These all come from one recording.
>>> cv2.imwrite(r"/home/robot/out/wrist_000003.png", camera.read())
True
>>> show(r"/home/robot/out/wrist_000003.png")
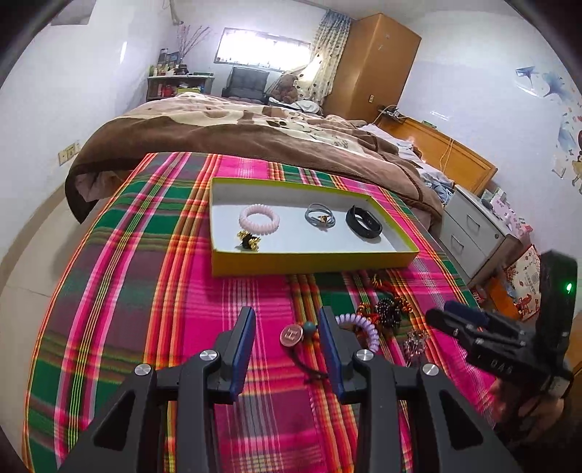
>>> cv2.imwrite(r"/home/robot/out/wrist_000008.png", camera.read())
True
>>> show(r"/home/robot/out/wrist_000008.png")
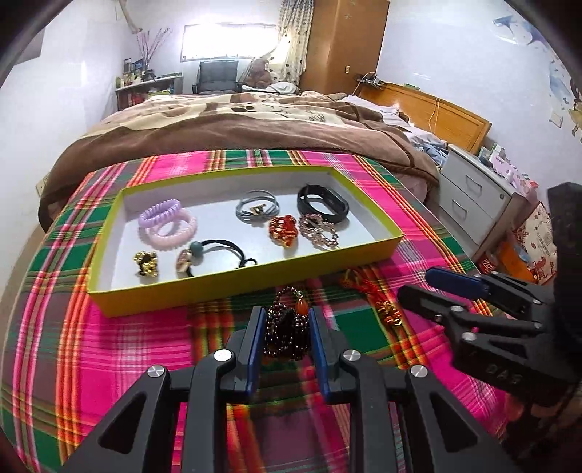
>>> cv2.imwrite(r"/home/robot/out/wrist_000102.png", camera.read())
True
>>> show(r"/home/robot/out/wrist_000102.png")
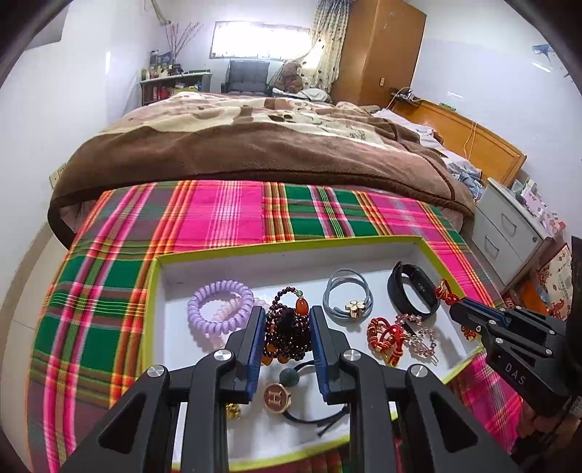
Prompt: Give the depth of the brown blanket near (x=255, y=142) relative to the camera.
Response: The brown blanket near (x=255, y=142) is at a depth of 23.6 in.

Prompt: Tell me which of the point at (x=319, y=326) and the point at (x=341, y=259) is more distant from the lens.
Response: Depth comparison of the point at (x=319, y=326) and the point at (x=341, y=259): the farther is the point at (x=341, y=259).

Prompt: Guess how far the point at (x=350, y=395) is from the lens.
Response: The estimated depth of the point at (x=350, y=395) from the camera is 2.5 in.

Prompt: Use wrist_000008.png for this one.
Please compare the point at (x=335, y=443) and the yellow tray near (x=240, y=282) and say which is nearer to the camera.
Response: For the point at (x=335, y=443) versus the yellow tray near (x=240, y=282), closer to the camera is the point at (x=335, y=443).

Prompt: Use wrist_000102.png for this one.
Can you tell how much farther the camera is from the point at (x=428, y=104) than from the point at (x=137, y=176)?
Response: The extra depth of the point at (x=428, y=104) over the point at (x=137, y=176) is 33.1 in.

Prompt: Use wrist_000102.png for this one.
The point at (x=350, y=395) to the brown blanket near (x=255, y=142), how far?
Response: The real-world distance between the point at (x=350, y=395) and the brown blanket near (x=255, y=142) is approximately 26.4 in.

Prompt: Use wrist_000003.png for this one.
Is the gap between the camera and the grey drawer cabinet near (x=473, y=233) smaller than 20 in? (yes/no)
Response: no

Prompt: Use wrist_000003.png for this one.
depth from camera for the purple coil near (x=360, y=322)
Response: Looking through the camera, the purple coil near (x=360, y=322) is about 7.5 in away.

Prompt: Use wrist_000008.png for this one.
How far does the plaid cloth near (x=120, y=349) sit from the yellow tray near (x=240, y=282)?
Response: The yellow tray near (x=240, y=282) and the plaid cloth near (x=120, y=349) sit about 4.2 in from each other.

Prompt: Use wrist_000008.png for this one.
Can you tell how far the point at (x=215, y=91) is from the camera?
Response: The distance between the lens and the point at (x=215, y=91) is 71.7 in.

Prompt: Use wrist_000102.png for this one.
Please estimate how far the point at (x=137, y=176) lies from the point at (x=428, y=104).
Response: distance from the point at (x=137, y=176) to the point at (x=428, y=104) is roughly 83.1 in

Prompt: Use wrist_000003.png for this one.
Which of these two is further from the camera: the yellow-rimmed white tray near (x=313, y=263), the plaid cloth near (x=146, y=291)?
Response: Between the yellow-rimmed white tray near (x=313, y=263) and the plaid cloth near (x=146, y=291), the one lying at greater depth is the yellow-rimmed white tray.

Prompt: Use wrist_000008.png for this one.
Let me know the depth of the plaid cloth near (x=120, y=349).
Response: By my estimate, the plaid cloth near (x=120, y=349) is 4.6 in from the camera.

